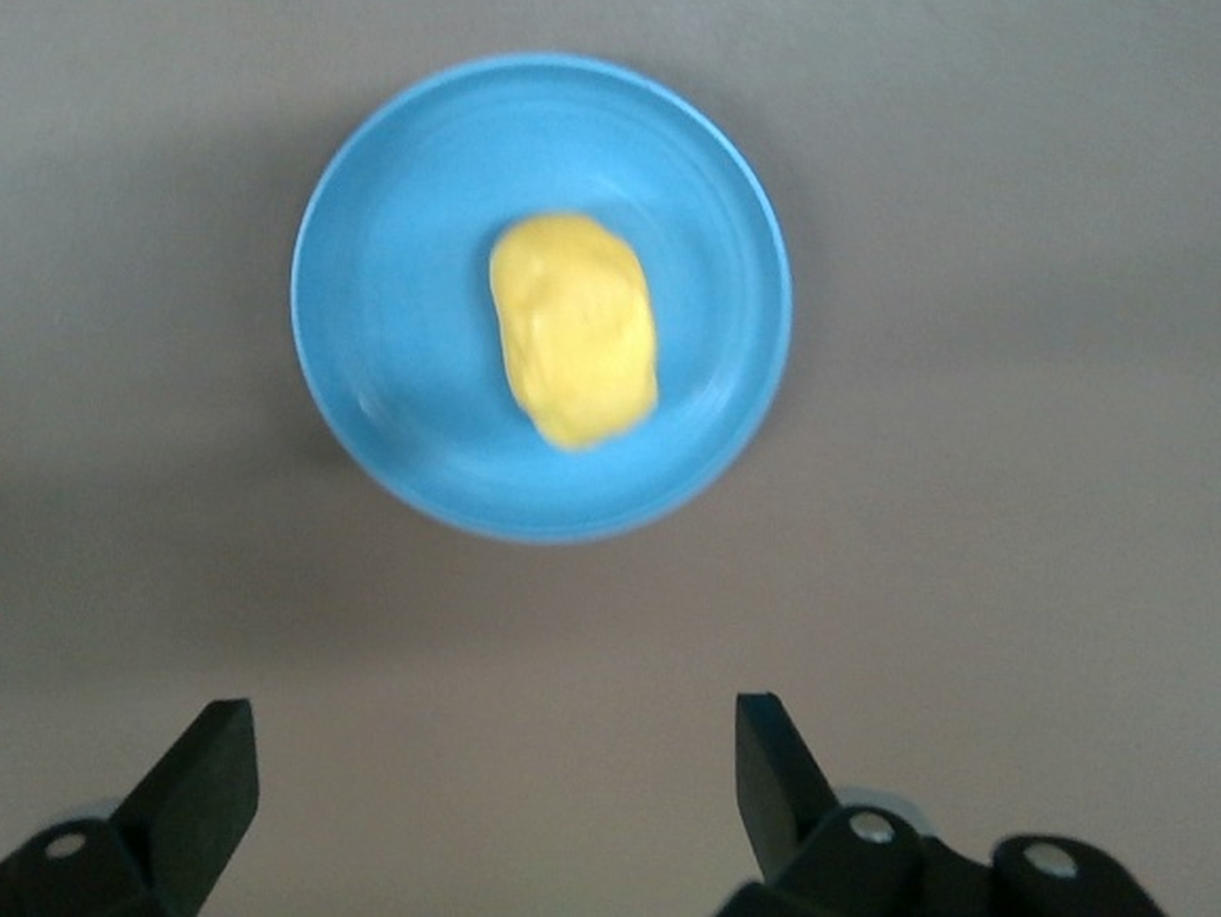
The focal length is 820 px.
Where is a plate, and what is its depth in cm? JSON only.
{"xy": [499, 140], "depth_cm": 31.0}
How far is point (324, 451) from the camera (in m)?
0.37
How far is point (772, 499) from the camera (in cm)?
37.0
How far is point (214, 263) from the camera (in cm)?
33.9
